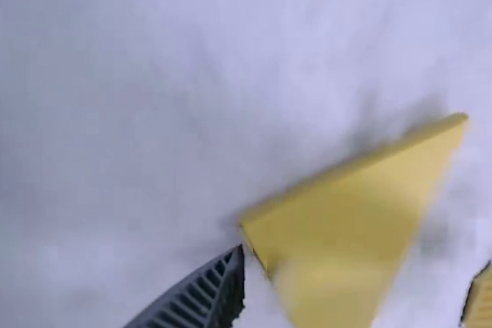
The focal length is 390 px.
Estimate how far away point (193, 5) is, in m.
0.107
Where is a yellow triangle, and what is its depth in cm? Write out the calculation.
Location: (330, 240)
Edges: (282, 195), (402, 254)
Apparent size = sqrt((402 - 282)^2 + (254 - 195)^2) = 134 px
Real size: about 4.1 cm
Distance = focal length * real size / apparent size = 390 * 4.1 / 134 = 11.9 cm
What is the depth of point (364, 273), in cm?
12.1
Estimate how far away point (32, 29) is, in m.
0.109
